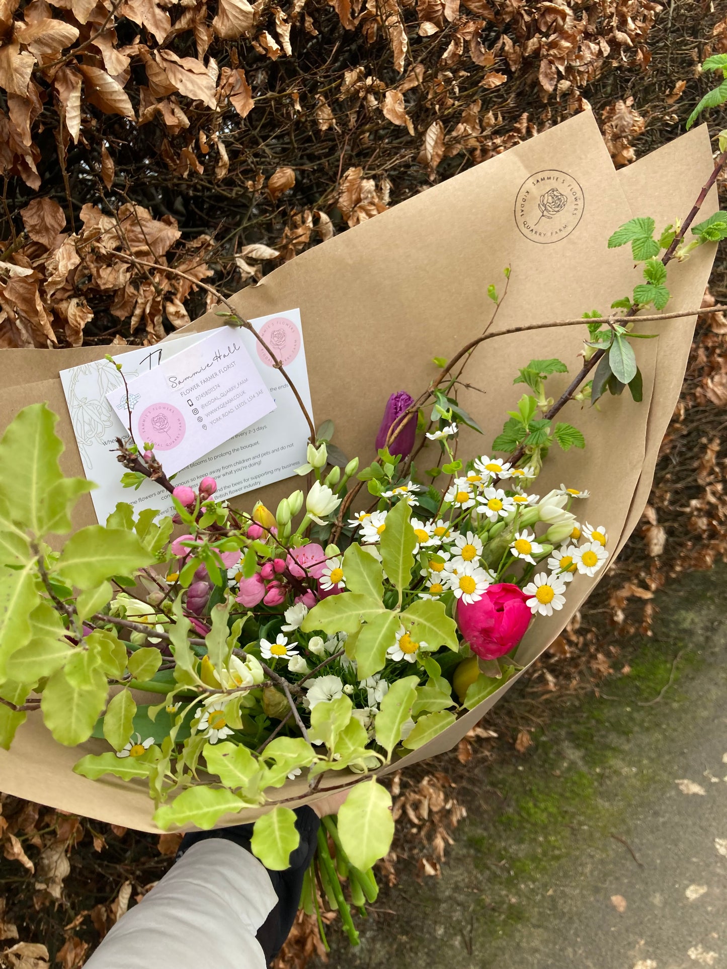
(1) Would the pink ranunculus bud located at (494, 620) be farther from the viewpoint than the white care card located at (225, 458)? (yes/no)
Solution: no
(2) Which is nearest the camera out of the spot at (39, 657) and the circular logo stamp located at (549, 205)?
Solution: the spot at (39, 657)
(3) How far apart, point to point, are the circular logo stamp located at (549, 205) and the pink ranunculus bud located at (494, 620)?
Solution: 26.4 cm
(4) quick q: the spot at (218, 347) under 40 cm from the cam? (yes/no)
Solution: no
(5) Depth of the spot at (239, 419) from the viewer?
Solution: 49.6 cm
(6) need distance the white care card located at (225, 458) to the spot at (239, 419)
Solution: 2.8 cm
